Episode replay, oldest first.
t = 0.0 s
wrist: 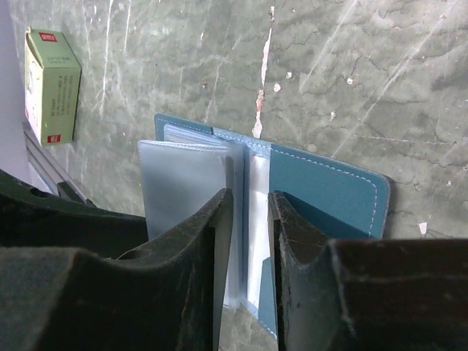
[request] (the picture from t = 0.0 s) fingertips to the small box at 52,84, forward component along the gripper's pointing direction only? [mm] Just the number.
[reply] 159
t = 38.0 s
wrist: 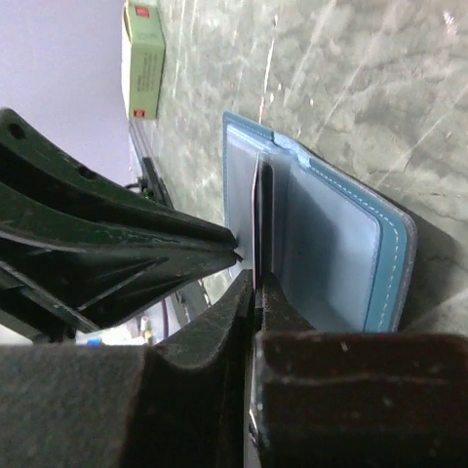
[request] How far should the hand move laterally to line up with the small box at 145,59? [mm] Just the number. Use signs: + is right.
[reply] -125
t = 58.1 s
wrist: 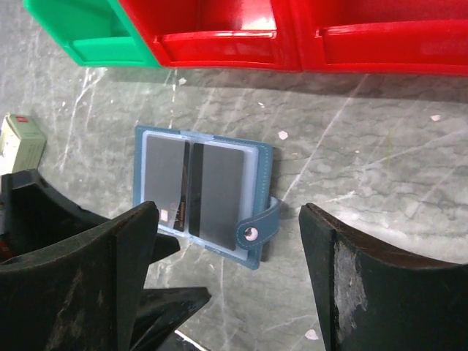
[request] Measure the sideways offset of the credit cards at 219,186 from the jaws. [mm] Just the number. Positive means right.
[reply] -14
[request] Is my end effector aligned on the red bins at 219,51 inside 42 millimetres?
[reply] Yes.
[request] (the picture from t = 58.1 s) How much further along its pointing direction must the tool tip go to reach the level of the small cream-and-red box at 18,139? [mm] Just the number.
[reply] 193
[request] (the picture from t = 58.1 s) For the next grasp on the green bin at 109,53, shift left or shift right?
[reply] left
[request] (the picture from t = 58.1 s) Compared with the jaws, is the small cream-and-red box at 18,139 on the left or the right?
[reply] left
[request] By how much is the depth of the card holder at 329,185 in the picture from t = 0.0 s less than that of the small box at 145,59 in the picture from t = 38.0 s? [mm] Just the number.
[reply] 246
